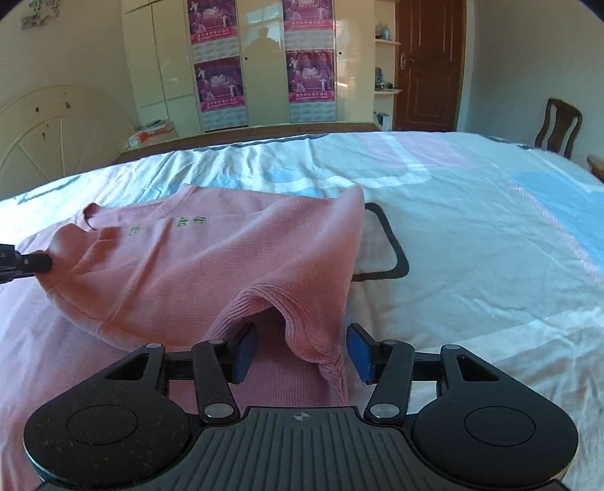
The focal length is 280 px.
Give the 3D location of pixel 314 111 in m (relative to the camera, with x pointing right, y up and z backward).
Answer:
(0.111, 1.271, -2.160)

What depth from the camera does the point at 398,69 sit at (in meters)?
2.263

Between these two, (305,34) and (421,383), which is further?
(305,34)

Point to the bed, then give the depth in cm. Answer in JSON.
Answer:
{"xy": [472, 226], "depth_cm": 25.1}

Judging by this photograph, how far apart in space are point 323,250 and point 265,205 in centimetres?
14.8

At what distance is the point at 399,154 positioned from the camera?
15.29 inches

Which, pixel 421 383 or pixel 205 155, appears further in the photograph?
pixel 205 155

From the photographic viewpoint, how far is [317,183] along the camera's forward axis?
0.327 m

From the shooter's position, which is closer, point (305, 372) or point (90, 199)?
point (305, 372)

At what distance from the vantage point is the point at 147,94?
1.883 metres

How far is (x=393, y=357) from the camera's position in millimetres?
83

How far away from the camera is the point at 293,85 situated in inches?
78.60

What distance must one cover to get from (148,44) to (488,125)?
10.903 feet

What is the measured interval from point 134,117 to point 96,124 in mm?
618

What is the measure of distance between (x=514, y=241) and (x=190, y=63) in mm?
2502

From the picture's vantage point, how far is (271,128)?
1.770m

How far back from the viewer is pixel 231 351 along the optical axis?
0.095 meters

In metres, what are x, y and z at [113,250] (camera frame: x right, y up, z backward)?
(-0.173, 0.010, -0.219)
